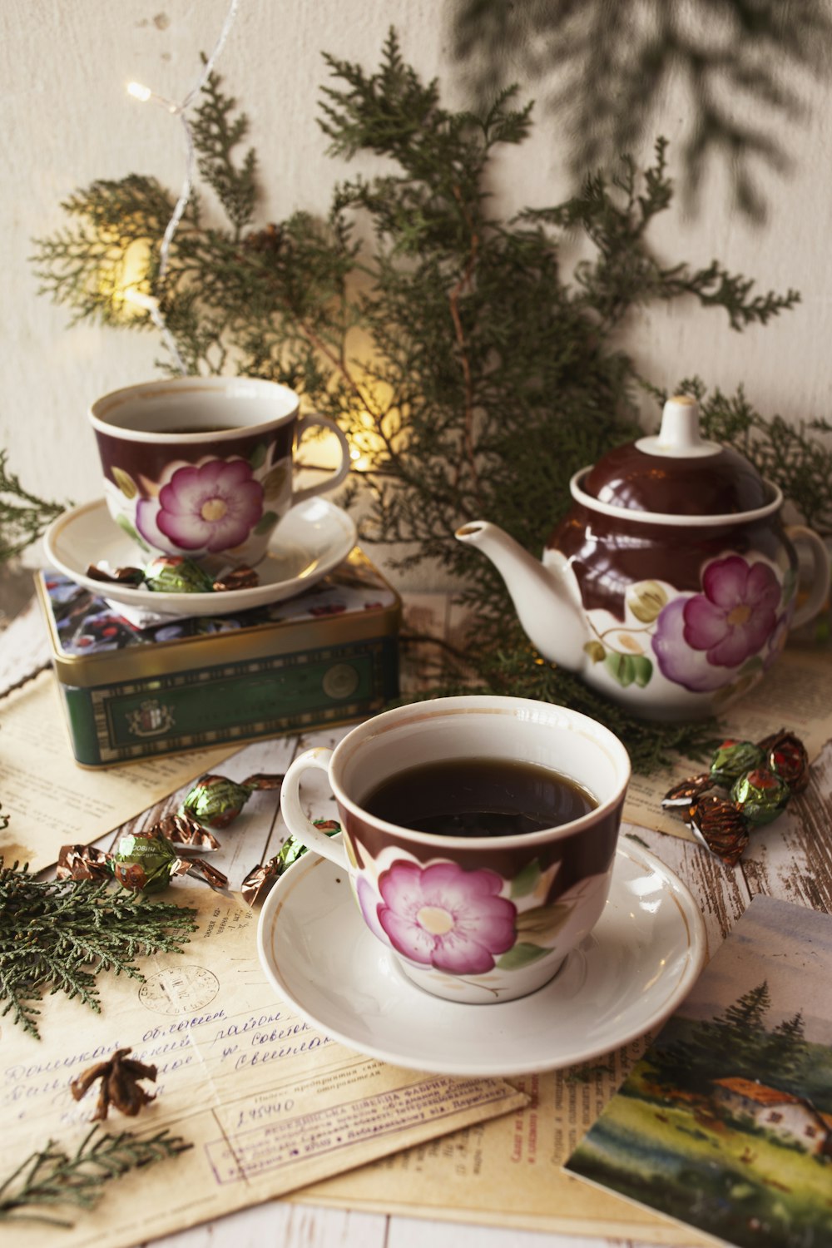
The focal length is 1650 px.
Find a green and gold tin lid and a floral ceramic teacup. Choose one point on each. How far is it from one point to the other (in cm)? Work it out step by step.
Green and gold tin lid: pixel (215, 636), depth ≈ 70.2 cm
Floral ceramic teacup: pixel (480, 878), depth ≈ 50.7 cm
Offset in the image plane ≈ 12.8 cm
Depth offset = 70.2 - 50.7 = 19.5 cm
Distance = √(offset in the image plane² + depth offset²) = √(12.8² + 19.5²) = 23.3 cm
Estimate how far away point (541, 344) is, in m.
0.799
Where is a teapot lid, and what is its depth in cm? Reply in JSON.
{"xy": [677, 472], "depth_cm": 67.2}
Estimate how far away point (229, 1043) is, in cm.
54.8
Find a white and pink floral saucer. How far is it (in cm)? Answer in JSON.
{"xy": [504, 1031], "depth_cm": 52.6}
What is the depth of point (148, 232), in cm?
79.8
